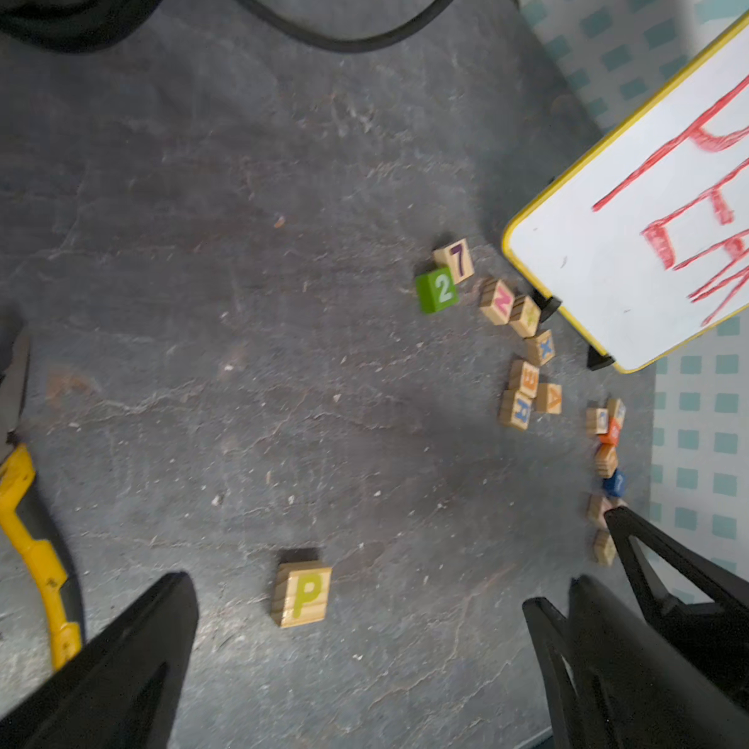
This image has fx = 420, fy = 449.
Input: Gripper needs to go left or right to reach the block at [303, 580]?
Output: That's left.
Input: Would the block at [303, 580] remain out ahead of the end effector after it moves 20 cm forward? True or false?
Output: false
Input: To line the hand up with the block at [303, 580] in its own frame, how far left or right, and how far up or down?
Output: Shift 4.4 cm left and 13.5 cm down.
